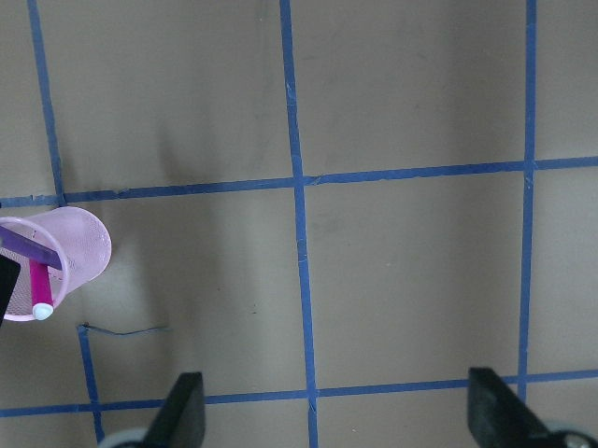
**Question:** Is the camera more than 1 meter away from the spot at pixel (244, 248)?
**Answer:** No

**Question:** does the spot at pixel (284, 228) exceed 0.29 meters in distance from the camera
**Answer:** Yes

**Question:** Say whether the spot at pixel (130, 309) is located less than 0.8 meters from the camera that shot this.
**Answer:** Yes

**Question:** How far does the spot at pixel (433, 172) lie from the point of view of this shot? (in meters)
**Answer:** About 0.447 meters

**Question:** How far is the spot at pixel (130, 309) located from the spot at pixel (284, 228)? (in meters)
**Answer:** About 0.190 meters

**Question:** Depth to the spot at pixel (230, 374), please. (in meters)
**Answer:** About 0.486 meters

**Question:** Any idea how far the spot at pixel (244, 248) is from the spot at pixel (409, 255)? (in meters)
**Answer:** About 0.176 meters

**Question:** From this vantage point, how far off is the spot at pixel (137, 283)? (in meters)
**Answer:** About 0.466 meters

